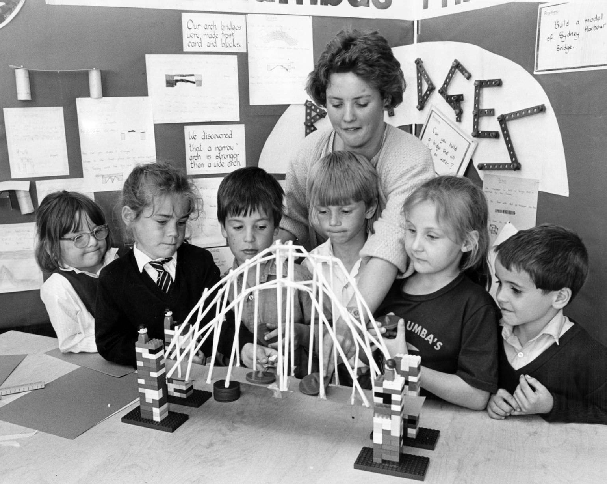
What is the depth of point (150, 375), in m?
1.28
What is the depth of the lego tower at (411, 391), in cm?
117.7
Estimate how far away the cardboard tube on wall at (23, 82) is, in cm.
206.6
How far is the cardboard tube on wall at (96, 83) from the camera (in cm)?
215.0
